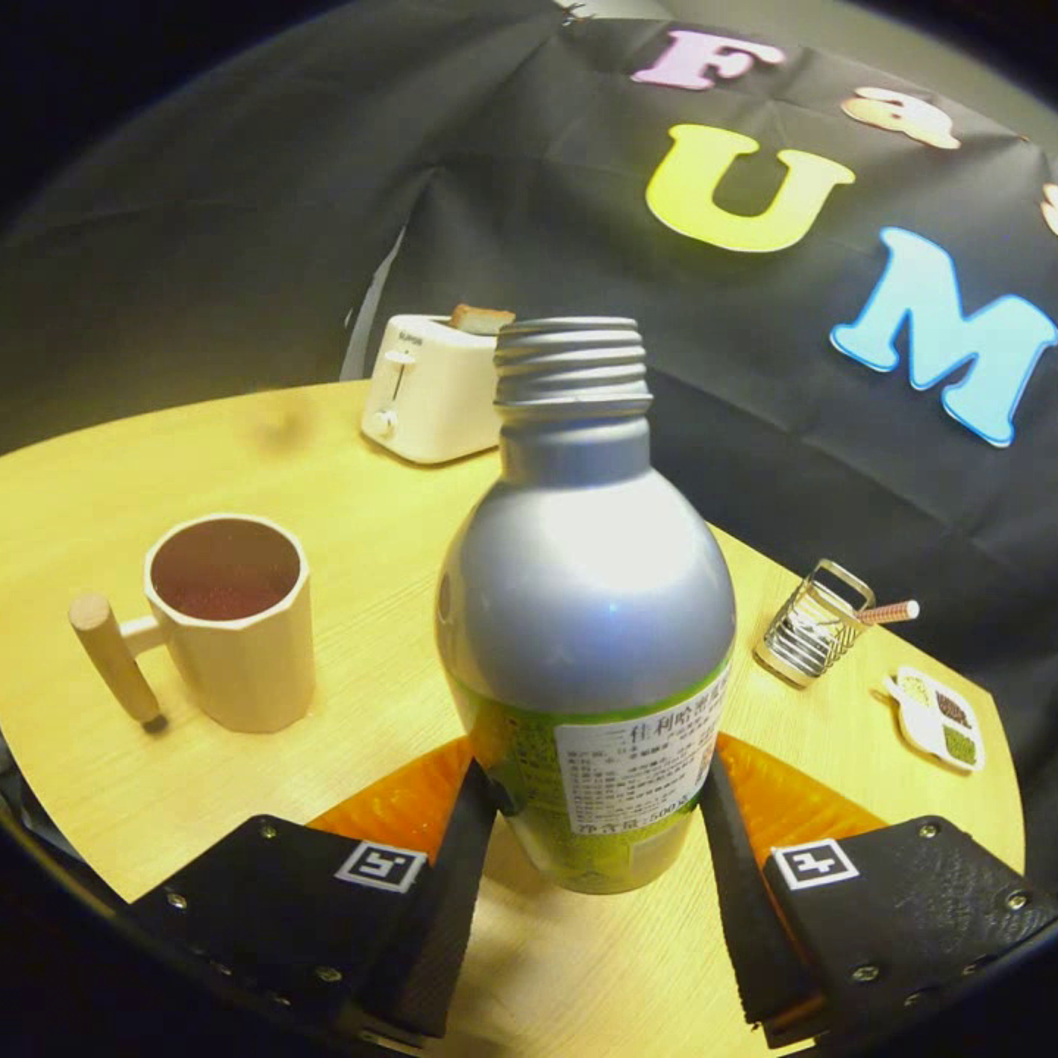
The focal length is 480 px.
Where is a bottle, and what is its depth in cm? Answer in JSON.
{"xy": [582, 589], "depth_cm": 7.3}
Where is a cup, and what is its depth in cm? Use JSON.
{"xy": [224, 567], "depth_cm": 20.1}
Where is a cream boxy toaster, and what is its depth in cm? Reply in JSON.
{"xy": [432, 420], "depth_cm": 46.2}
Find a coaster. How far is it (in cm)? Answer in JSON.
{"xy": [935, 710], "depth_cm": 39.3}
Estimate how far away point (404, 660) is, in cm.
28.4
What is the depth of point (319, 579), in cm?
31.5
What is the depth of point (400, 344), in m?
0.422
